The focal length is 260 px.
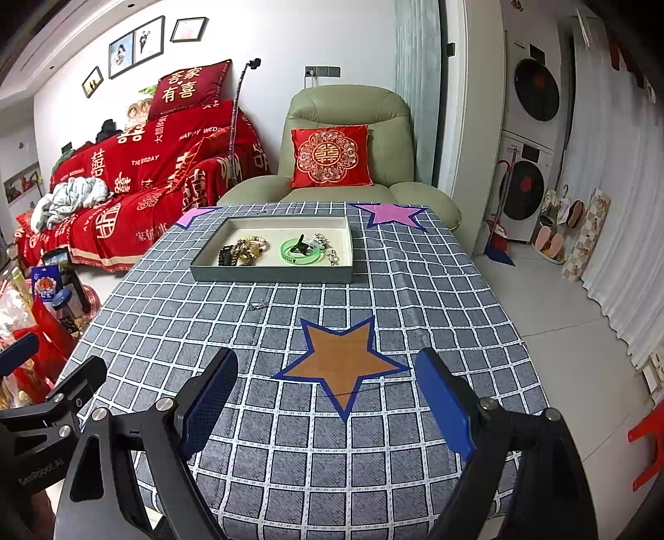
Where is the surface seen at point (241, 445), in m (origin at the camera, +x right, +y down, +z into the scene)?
(-0.087, 0.169, 0.218)

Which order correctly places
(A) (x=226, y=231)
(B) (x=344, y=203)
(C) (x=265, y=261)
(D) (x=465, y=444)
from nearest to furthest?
(D) (x=465, y=444) < (C) (x=265, y=261) < (A) (x=226, y=231) < (B) (x=344, y=203)

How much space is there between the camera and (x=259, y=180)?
110.0 centimetres

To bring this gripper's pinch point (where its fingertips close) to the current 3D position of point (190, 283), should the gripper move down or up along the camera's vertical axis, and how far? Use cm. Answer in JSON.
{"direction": "up", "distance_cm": 3.8}

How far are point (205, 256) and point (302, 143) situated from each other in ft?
3.311

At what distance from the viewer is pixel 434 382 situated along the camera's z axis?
0.091 meters

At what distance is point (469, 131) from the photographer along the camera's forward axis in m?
1.000

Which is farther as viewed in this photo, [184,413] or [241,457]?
[241,457]

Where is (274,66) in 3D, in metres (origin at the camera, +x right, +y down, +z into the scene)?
(-0.375, -1.614, 1.361)

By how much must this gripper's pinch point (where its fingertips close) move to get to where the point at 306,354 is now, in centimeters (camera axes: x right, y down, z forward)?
(-2.5, 5.3, 18.8)

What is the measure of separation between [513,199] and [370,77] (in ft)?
4.599

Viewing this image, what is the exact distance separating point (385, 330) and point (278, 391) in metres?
0.168

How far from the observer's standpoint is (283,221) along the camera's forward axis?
1.899 feet

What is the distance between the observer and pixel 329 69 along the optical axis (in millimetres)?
1394

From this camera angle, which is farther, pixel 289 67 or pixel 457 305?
pixel 289 67

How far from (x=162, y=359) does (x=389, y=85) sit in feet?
6.949

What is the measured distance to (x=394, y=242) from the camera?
1.780ft

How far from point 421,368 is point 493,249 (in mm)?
1804

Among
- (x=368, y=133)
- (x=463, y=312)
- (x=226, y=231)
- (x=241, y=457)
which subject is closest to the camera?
(x=241, y=457)

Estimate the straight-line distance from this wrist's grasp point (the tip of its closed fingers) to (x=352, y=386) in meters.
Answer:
0.174

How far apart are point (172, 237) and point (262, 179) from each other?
666 millimetres

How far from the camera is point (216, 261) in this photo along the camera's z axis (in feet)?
1.569

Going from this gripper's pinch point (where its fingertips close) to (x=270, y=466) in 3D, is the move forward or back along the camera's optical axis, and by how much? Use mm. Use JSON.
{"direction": "forward", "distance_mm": 74}

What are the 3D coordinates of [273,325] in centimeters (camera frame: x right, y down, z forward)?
(-7.4, 5.9, 35.6)

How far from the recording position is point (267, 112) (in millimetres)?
1584

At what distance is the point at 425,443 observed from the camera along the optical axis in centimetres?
21.7
